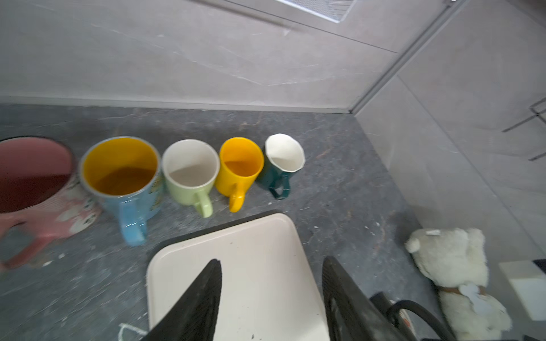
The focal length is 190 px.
Q: If this image were rotated 180 degrees, which side of the pale green mug at 190,162 would the gripper be on, left or right?
A: left
Q: Suppose the pale green mug at 190,162 stays put and the dark green mug at 283,151 gets nudged away from it. Seen from the camera, does the dark green mug at 283,151 slide right or left?
A: right
